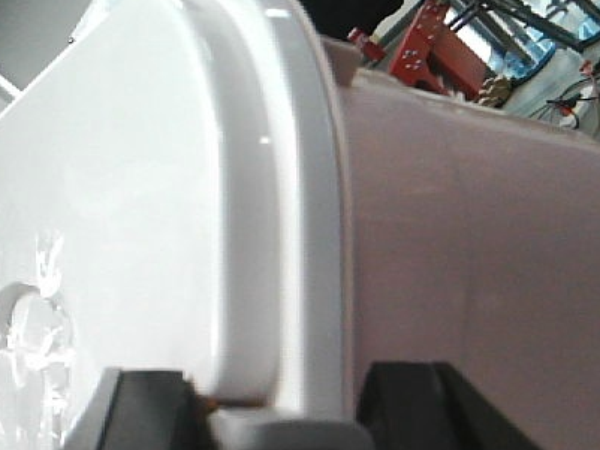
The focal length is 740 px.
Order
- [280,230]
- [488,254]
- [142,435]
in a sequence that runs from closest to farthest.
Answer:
[142,435] → [280,230] → [488,254]

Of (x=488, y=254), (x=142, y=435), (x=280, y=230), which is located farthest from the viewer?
(x=488, y=254)

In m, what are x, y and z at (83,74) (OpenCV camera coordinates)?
(-0.051, -0.036, 0.173)

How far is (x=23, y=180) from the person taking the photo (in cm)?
18.8

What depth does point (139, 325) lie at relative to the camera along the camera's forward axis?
0.13 meters

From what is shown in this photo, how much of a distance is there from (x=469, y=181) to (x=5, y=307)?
11.8 cm

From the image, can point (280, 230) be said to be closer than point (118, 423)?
No

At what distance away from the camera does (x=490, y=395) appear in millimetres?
151

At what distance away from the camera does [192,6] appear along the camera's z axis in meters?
0.14

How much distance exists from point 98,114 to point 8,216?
5.1 cm

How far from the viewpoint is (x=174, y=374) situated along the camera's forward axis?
10.4 cm

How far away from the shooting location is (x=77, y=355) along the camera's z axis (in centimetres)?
15.3

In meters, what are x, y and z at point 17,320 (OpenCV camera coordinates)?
(-0.070, 0.024, 0.181)

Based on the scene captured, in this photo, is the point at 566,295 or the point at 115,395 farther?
the point at 566,295

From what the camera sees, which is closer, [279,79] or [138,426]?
[138,426]

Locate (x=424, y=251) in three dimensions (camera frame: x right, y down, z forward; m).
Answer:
(0.023, 0.005, 0.138)

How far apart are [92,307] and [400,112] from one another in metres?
0.07

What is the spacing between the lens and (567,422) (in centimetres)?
16.3

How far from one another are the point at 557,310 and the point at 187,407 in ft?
0.31

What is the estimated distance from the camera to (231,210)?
0.391 ft

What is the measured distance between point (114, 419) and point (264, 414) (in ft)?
0.07

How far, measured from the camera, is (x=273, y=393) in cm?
11.2

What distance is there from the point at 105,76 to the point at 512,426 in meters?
0.11
